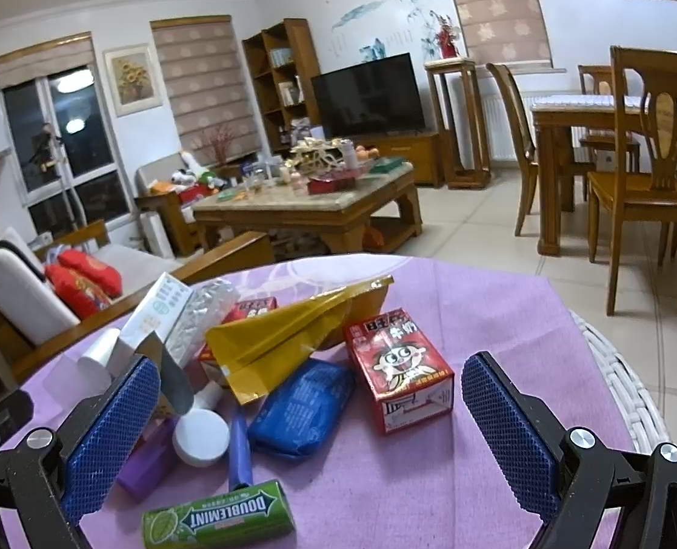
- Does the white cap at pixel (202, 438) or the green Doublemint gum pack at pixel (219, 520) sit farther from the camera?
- the white cap
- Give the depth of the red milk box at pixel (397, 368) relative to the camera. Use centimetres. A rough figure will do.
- approximately 21 cm
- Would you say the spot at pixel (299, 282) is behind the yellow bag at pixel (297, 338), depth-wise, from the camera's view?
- yep
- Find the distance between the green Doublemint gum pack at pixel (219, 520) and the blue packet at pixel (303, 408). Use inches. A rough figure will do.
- approximately 3 in
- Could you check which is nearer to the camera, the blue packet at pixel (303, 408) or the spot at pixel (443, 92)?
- the blue packet at pixel (303, 408)
